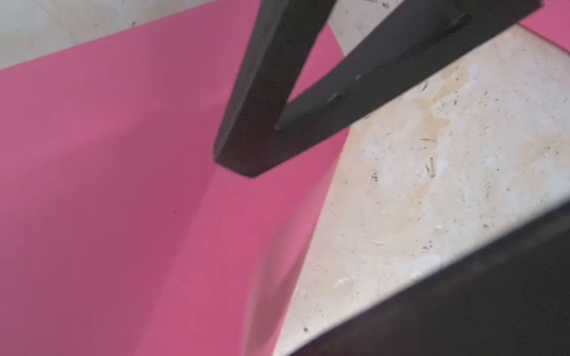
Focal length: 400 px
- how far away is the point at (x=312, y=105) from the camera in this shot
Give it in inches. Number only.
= 3.8
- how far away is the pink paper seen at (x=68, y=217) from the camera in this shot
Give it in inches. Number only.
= 5.7
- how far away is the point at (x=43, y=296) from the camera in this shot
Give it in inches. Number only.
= 5.6
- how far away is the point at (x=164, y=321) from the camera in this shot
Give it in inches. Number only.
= 6.1
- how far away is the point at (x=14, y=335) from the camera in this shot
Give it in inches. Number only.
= 5.5
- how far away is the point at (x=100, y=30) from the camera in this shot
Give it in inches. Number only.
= 6.0
